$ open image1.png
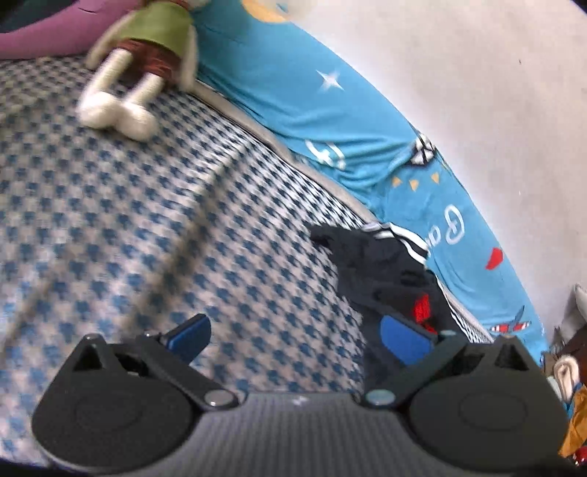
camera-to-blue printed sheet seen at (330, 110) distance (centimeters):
39.8
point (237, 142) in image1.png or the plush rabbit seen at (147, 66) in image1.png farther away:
point (237, 142) in image1.png
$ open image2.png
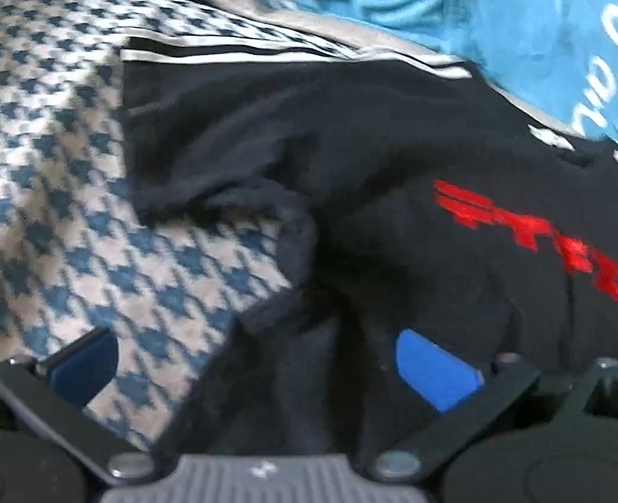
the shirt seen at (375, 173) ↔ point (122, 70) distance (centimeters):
16.2
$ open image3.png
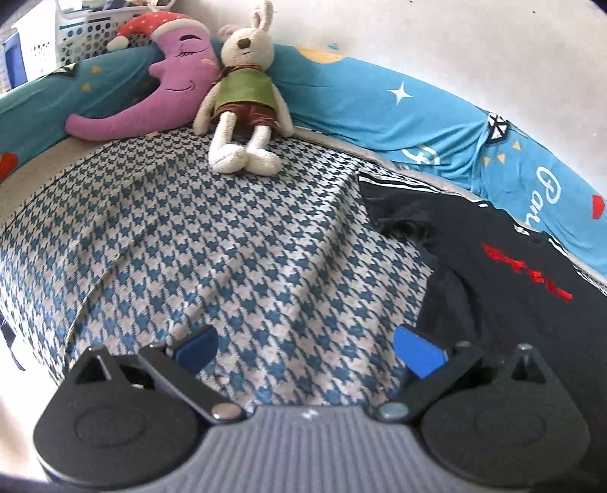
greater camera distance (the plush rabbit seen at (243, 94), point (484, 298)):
plush rabbit seen at (243, 94)
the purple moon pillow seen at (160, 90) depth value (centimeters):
39.0
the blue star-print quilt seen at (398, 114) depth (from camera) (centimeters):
45.9
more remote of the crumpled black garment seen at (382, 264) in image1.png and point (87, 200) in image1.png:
crumpled black garment seen at (382, 264) in image1.png
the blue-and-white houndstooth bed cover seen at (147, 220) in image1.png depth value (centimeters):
22.5
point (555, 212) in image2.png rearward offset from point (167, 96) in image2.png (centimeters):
4.8
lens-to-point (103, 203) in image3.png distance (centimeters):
26.9
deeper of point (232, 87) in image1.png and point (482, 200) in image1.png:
point (482, 200) in image1.png
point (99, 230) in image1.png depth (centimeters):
18.8
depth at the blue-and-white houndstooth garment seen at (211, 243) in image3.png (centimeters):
28.7
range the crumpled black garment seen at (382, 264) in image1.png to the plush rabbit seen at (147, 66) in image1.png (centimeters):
40.8
